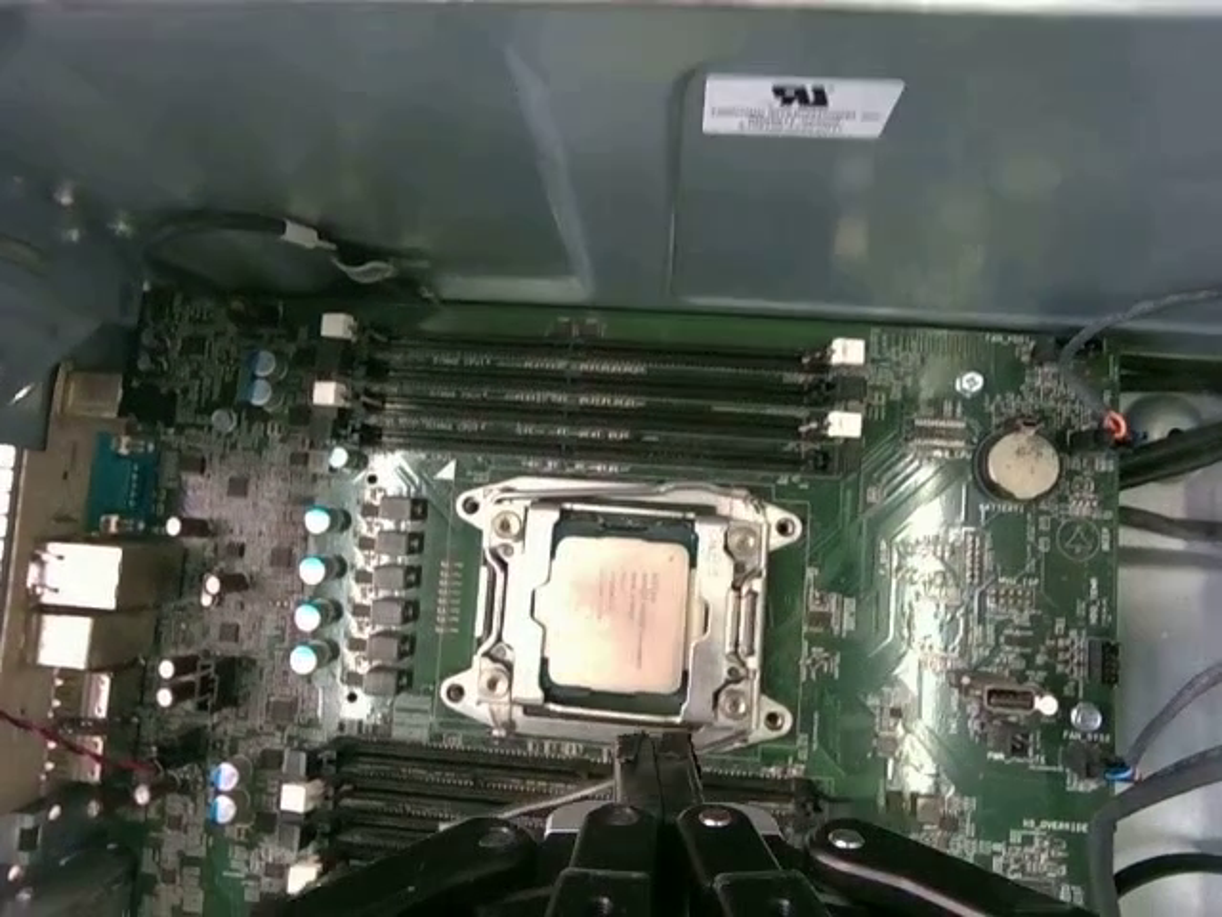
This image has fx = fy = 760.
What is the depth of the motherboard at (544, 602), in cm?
22.5
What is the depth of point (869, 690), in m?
0.218
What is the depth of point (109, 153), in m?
0.156
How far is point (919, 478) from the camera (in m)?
0.223
